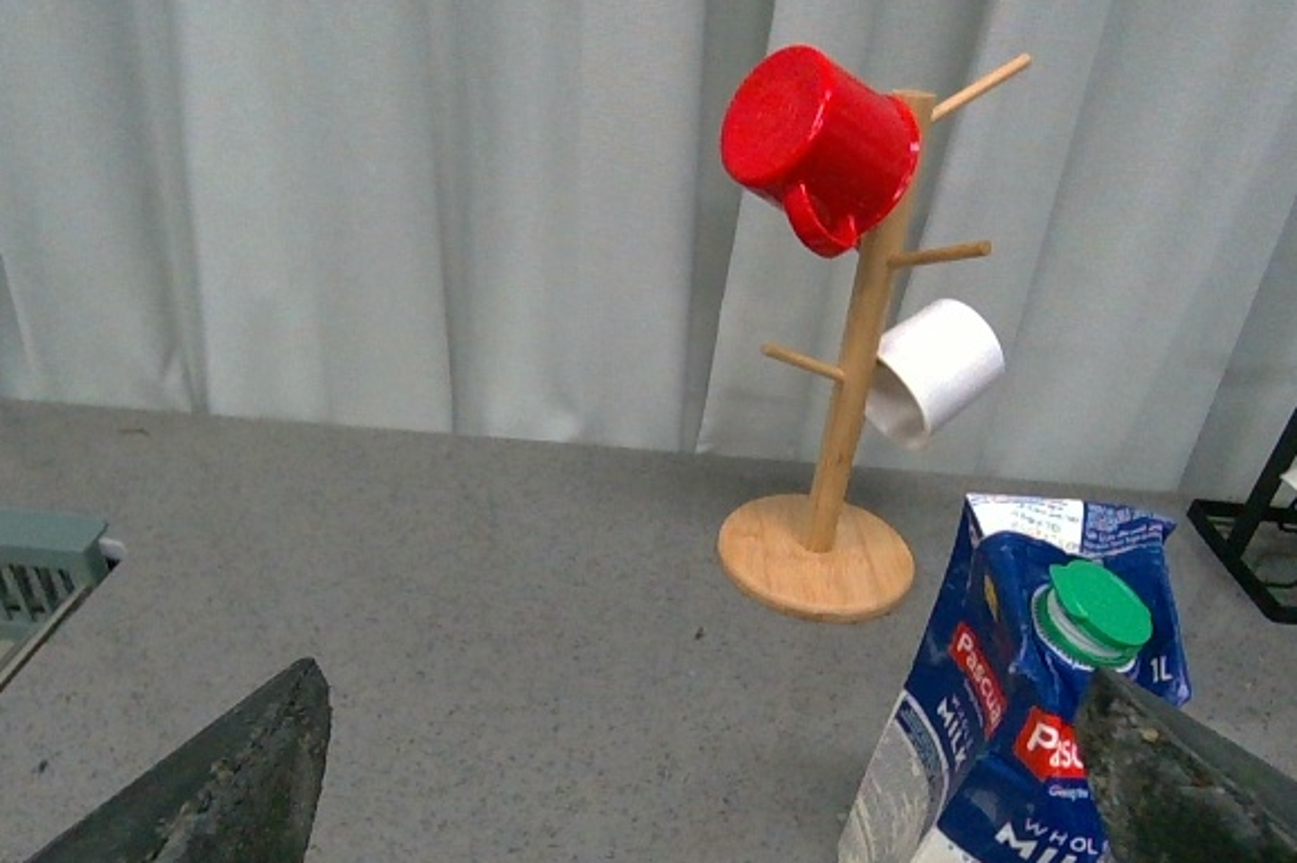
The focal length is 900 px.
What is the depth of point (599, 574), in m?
0.581
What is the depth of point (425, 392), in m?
0.708
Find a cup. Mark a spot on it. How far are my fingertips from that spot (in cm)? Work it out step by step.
Where the fingertips would meet: pixel (702, 693), depth ≈ 10.2 cm
Cup: pixel (821, 144), depth ≈ 39.7 cm
Ahead = object depth - fingertip depth = 39.7 - 10.2 = 29.5 cm
Right of the fingertips ≈ 8.3 cm
Down from the fingertips ≈ -19.0 cm
Straight-line distance = √(ahead² + right² + down²) = √(29.5² + 8.3² + (-19.0)²) = 36.1 cm
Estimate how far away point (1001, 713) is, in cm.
27.3
